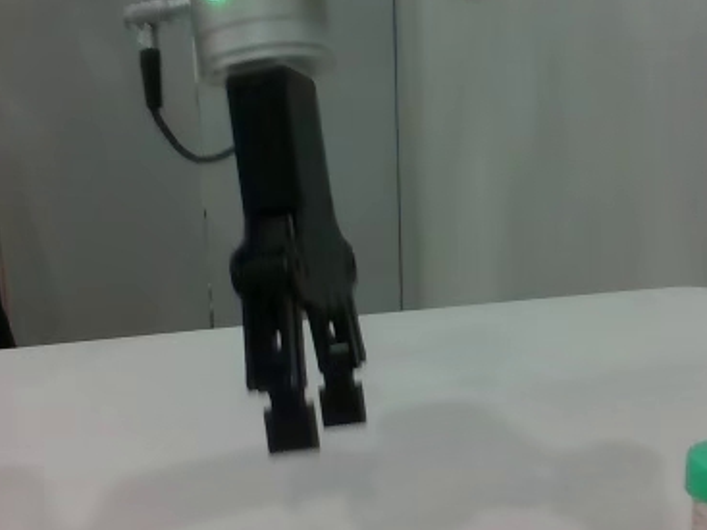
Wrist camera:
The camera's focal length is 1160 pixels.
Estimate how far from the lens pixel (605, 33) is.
About 46.8 inches.

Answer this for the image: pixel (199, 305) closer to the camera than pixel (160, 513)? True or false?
False.

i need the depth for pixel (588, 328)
About 31.7 inches.

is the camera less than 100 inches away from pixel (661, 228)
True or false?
True.

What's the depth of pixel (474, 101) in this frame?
About 63.0 inches.

